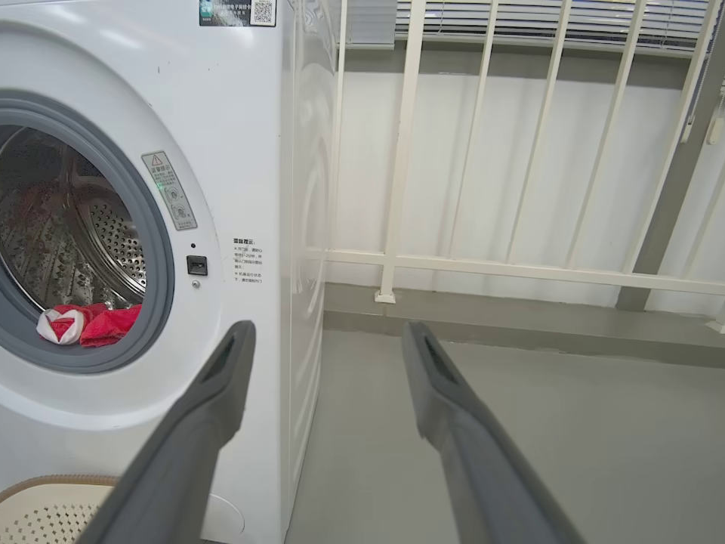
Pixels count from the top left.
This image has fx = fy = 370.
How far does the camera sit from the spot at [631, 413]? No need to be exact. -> 101cm
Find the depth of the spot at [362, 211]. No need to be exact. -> 143cm
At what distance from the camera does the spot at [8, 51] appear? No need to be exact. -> 33cm
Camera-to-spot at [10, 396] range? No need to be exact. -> 46cm
